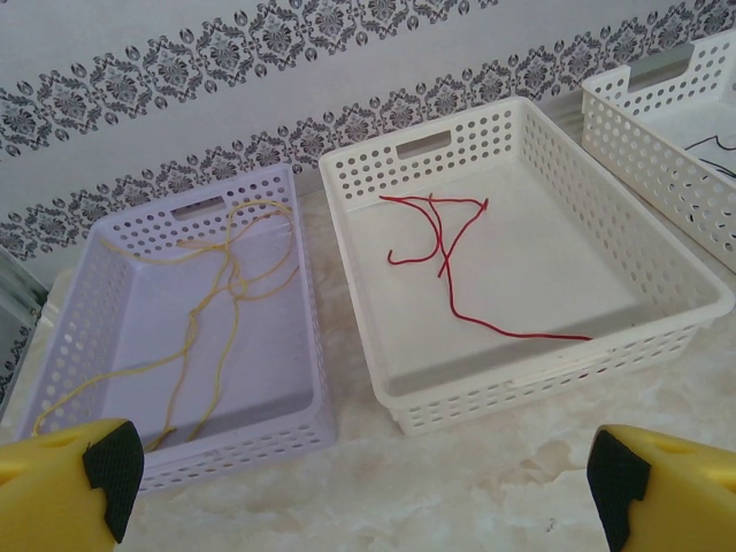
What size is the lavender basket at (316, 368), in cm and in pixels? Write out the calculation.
True size ≈ 25.5 cm
Opposite edges: (36, 376), (314, 302)
Size in pixels = √((314 − 36)² + (376 − 302)²) = 288 px
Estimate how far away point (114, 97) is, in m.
0.495
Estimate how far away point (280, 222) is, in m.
0.581
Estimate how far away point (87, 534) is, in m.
0.079
